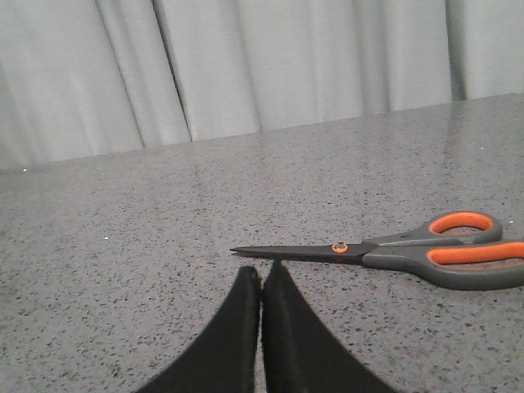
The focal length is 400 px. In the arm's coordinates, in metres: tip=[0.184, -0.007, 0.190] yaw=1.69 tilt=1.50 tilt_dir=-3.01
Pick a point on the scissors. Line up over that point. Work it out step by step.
Scissors: at (393, 251)
Spot straight below the gripper: below the picture
Gap right in the picture: about 0.075 m
Gap up in the picture: about 0.124 m
Picture right, in the arm's axes = (cos(yaw), sin(yaw)) = (cos(1.69), sin(1.69)) = (-0.119, 0.993)
Picture up, in the arm's axes = (-sin(yaw), cos(yaw)) = (-0.993, -0.119)
Move = gap right * picture right + gap up * picture up = 0.075 * (-0.119, 0.993) + 0.124 * (-0.993, -0.119) = (-0.132, 0.060) m
New position = tip + move = (0.184, -0.007) + (-0.132, 0.060) = (0.052, 0.053) m
Length of the move = sqrt((-0.132)^2 + 0.060^2) = 0.145 m
Lined up already (within 0.02 m)? 0.145 >= 0.02, so no
